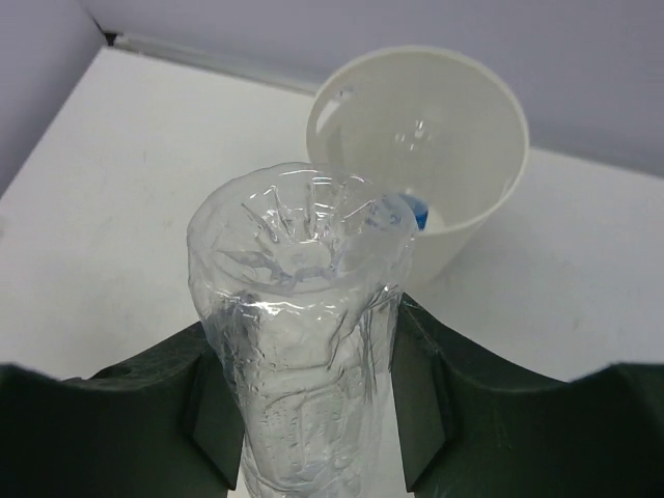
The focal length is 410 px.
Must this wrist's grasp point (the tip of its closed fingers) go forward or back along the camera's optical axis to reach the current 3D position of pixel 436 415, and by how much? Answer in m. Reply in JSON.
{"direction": "back", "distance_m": 0.068}

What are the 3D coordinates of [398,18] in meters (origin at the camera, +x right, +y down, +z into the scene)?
(0.091, -0.301, 0.532)

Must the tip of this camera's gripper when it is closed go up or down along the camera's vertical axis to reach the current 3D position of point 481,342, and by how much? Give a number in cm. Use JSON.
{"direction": "down", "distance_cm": 10.3}

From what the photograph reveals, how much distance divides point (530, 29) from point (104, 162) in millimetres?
643

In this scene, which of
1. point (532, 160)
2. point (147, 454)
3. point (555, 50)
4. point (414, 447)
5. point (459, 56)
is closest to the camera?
point (147, 454)

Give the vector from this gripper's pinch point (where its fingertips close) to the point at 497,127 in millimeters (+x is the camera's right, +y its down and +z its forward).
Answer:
(157, -129, 223)

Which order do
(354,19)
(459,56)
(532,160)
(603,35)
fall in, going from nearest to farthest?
(459,56)
(603,35)
(354,19)
(532,160)

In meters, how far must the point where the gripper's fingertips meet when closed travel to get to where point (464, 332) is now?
0.42

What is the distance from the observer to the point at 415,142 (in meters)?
0.47

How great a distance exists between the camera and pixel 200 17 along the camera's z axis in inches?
25.77

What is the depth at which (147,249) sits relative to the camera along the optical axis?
597 millimetres

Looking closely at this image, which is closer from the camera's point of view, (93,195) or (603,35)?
(603,35)

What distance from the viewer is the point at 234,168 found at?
0.64 metres

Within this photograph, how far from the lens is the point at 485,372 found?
0.245 feet

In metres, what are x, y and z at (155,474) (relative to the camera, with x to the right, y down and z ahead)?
(-0.030, 0.039, 0.069)

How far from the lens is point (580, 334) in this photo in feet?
1.69

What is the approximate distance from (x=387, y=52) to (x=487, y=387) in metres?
0.38

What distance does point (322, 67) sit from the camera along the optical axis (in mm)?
665

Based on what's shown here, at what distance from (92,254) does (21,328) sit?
136mm

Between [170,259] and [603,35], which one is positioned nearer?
[603,35]

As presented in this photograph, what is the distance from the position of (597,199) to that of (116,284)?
69.7 cm

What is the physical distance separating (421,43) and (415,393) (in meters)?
0.56

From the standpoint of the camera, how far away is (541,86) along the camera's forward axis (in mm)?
549

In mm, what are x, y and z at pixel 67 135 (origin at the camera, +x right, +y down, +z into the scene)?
(-443, -190, 684)

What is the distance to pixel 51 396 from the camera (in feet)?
0.14

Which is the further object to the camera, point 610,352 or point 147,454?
point 610,352

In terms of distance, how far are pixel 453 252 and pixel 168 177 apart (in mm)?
460
